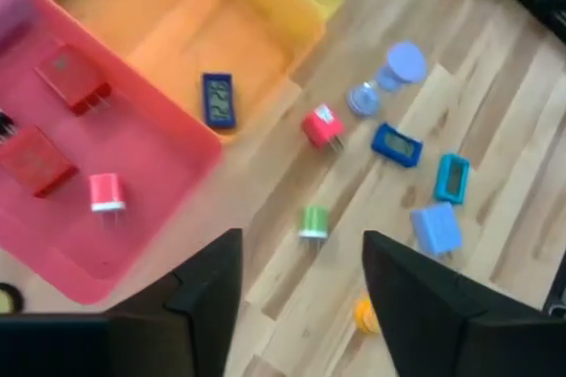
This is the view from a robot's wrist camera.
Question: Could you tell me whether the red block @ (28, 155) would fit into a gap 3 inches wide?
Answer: yes

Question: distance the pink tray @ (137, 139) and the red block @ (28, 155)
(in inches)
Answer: 4.0 inches

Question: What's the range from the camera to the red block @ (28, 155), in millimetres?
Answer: 317 millimetres

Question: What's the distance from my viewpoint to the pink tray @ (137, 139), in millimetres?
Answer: 369 millimetres

